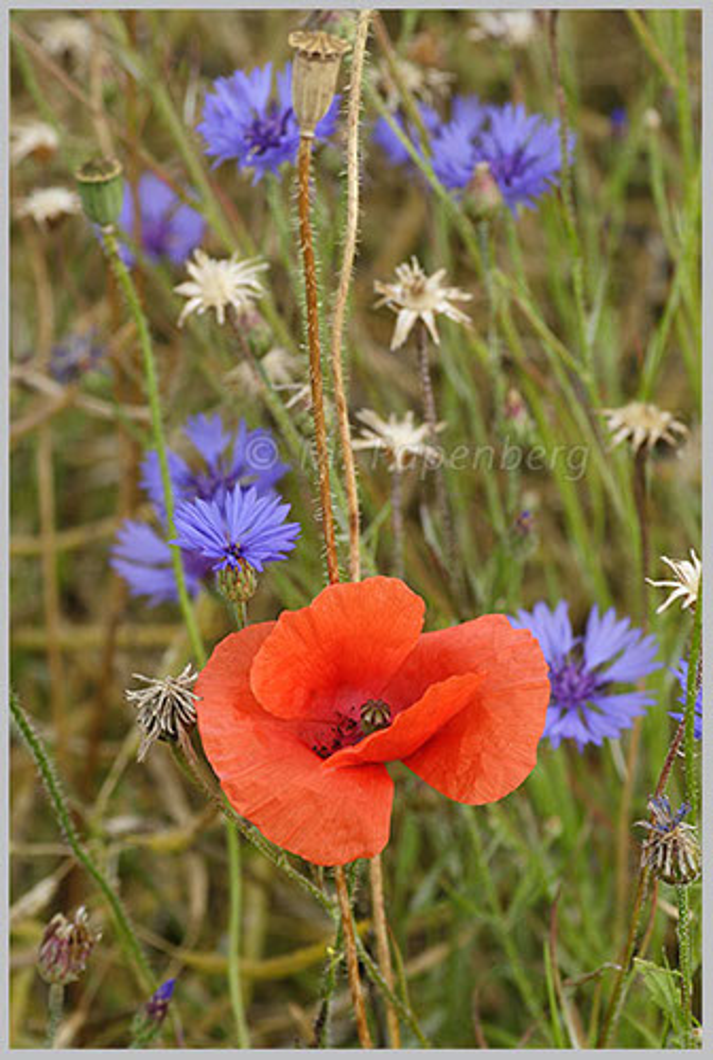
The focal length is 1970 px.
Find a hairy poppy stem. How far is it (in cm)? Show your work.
Position in the image: (344, 292)
Opposite edges: (353, 580), (361, 11)
Size in pixels = sqrt((361 - 353)^2 + (580 - 11)^2) = 569 px
Actual size: about 11.1 cm
Distance from the camera = focal length * actual size / size in pixels = 1970 * 11.1 / 569 = 38.4 cm
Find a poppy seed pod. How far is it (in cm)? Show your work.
Position in the image: (315, 75)
Opposite edges: (306, 134), (321, 32)
Size in pixels = sqrt((321 - 306)^2 + (134 - 32)^2) = 103 px
Actual size: about 2.0 cm
Distance from the camera = focal length * actual size / size in pixels = 1970 * 2.0 / 103 = 38.3 cm
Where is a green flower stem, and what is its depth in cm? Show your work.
Position in the image: (155, 432)
Opposite edges: (109, 228), (198, 661)
Size in pixels = sqrt((198 - 109)^2 + (661 - 228)^2) = 442 px
Actual size: about 9.8 cm
Distance from the camera = focal length * actual size / size in pixels = 1970 * 9.8 / 442 = 43.7 cm
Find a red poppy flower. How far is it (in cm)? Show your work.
Position in the image: (366, 714)
Opposite edges: (204, 744), (548, 685)
Size in pixels = sqrt((548 - 204)^2 + (744 - 685)^2) = 349 px
Actual size: about 6.5 cm
Distance from the camera = focal length * actual size / size in pixels = 1970 * 6.5 / 349 = 36.7 cm
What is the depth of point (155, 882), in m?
0.593
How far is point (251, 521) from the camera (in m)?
0.395
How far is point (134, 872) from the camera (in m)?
0.592
